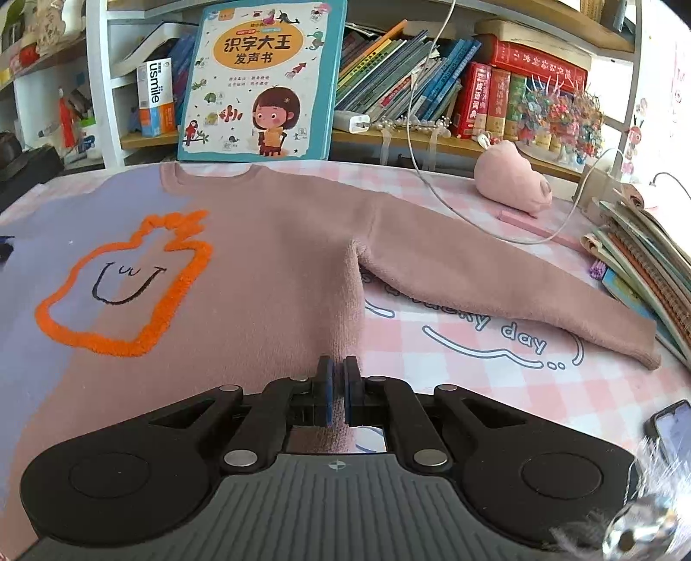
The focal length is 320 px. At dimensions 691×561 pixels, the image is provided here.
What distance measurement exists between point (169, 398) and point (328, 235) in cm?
17.3

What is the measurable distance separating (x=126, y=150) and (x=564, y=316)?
69.6cm

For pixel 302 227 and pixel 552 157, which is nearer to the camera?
pixel 302 227

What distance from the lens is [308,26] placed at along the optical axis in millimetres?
354

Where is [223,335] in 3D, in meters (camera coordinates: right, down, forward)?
(-0.066, 0.028, 0.182)

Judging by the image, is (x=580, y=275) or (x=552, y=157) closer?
(x=580, y=275)

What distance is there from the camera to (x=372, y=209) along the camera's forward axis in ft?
0.99

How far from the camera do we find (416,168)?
0.42m

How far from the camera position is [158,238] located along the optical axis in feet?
0.87

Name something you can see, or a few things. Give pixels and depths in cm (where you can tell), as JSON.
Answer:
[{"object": "pink-and-white checked cloth", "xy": [454, 358], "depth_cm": 18.5}, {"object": "pink plush toy", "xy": [513, 184], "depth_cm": 33.6}, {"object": "picture book", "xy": [263, 77], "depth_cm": 39.0}, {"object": "purple-and-pink knitted sweater", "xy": [268, 258], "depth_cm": 24.1}, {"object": "white cable", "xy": [436, 190]}, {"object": "phone", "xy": [673, 427]}]

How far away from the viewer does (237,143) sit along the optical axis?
426 mm

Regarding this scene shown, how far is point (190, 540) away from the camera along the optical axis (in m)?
0.03

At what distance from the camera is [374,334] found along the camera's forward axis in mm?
198

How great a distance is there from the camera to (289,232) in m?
0.27

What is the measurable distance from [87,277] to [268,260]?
166 millimetres

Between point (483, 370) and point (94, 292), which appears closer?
point (483, 370)

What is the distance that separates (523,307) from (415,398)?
168 millimetres

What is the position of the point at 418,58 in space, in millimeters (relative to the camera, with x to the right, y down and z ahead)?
(136, -368, 409)
